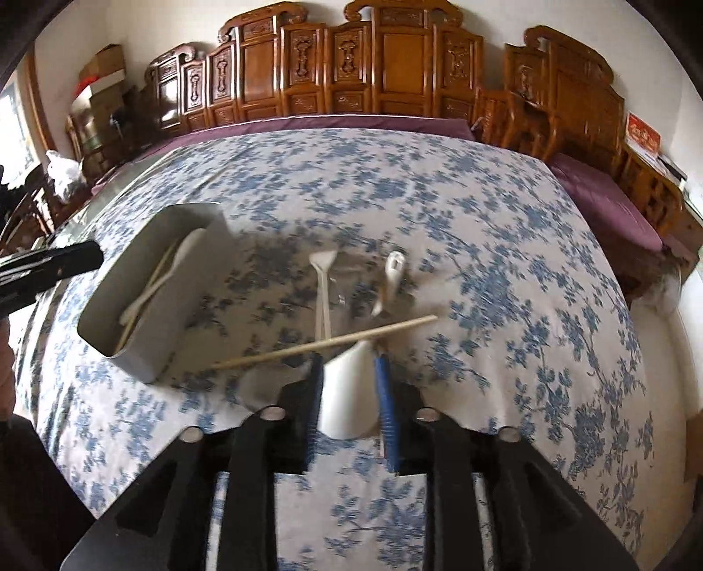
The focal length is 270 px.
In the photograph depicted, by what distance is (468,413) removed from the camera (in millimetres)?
177

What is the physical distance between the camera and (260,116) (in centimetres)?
111.7

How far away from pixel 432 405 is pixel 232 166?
53.7cm

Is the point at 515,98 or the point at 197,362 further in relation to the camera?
the point at 515,98

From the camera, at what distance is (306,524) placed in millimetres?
133

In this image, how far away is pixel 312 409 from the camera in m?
0.08

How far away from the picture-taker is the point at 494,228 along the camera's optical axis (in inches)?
12.06

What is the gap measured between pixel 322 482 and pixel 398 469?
0.12m

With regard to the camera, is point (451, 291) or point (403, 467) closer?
point (403, 467)

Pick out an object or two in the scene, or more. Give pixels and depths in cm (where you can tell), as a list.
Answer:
- white fork [323, 280]: 24.2 cm
- metal tray [175, 316]: 21.8 cm
- purple underlay [602, 210]
- large white spoon [346, 408]: 16.7 cm
- chopstick [324, 343]: 21.1 cm
- small white spoon [393, 272]: 25.1 cm

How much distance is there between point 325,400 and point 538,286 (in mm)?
249

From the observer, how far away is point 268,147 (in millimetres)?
513

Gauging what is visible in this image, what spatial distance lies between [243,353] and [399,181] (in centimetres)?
32.4

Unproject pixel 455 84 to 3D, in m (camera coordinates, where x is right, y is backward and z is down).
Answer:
(0.455, -0.832, -0.913)

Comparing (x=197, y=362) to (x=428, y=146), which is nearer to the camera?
(x=197, y=362)

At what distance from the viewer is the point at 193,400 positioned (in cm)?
19.1

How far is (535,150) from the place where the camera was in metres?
0.60

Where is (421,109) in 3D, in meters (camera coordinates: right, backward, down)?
(0.312, -0.951, -0.822)
